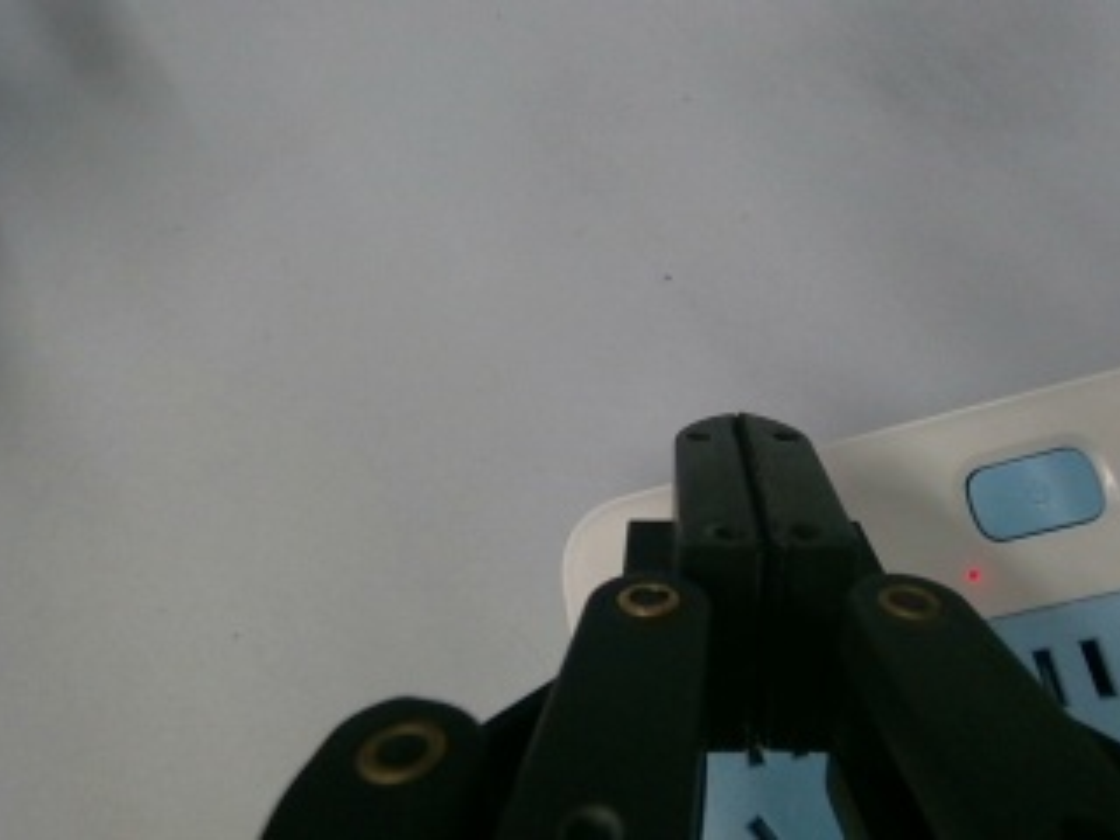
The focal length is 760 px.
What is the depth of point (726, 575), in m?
0.073
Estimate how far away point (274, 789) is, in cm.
16.0
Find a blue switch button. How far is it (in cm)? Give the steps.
Position in the image: (1037, 495)
Edges: (971, 510), (1097, 479)
Size in the image = sqrt((1097 - 971)^2 + (510 - 479)^2) = 130 px
Actual size: about 1.8 cm
Depth = focal length * actual size / size in the image = 760 * 1.8 / 130 = 10.5 cm
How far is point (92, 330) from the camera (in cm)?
21.1
